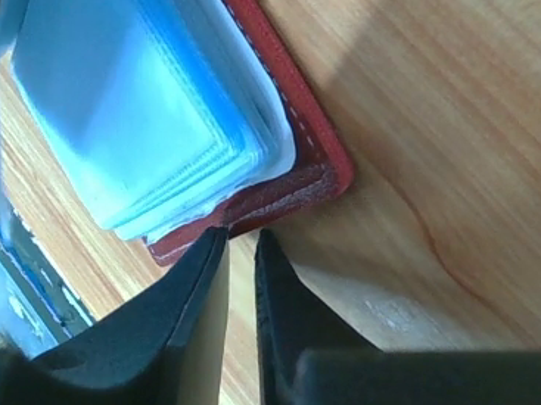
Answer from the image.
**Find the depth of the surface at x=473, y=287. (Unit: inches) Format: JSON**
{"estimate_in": 4.2}

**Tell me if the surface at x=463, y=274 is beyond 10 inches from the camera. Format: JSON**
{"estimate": false}

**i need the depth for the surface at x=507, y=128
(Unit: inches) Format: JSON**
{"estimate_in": 3.4}

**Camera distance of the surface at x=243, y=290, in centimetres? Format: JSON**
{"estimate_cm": 18.1}

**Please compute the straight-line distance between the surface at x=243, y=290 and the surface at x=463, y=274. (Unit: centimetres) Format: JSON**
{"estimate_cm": 8.4}

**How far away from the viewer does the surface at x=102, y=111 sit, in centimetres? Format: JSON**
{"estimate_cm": 13.7}

